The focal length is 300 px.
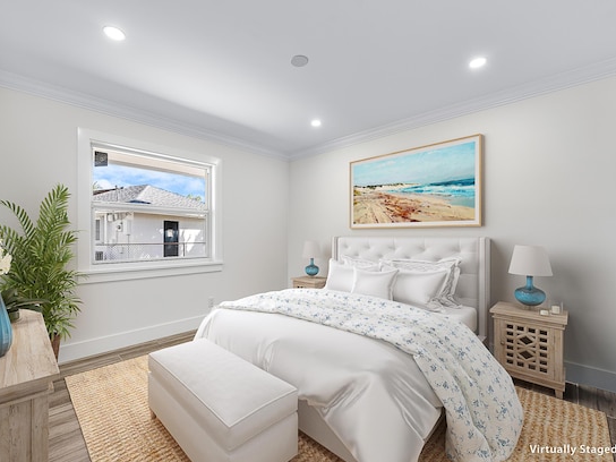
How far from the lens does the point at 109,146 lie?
307 centimetres

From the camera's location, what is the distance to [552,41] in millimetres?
2231

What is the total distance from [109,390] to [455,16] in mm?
3610

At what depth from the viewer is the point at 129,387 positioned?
232 cm

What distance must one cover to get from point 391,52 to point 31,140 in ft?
10.4

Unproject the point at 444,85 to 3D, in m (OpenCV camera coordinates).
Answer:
(1.22, -1.32, 2.82)

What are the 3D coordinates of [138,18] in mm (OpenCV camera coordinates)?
(-1078, -1346, 1844)

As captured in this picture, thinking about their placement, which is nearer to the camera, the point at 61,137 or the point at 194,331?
the point at 61,137

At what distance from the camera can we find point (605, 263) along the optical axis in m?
2.57

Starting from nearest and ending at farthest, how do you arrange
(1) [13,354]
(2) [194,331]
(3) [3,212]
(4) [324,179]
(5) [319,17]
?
(1) [13,354] → (5) [319,17] → (3) [3,212] → (2) [194,331] → (4) [324,179]

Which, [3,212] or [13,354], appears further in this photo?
[3,212]

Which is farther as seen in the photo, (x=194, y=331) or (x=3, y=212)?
(x=194, y=331)

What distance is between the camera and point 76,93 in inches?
108

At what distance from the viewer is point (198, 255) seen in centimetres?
399

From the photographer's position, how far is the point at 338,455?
65.0 inches

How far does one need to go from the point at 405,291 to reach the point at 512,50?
80.4 inches

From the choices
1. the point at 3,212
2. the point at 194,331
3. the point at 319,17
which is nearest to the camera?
the point at 319,17

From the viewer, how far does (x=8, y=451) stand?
40.6 inches

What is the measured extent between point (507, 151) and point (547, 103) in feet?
1.52

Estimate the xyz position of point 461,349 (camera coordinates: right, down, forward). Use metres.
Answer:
(0.91, 0.71, 1.85)

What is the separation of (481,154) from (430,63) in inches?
45.6

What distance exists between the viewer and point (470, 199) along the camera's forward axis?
320 centimetres

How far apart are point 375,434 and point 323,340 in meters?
0.53
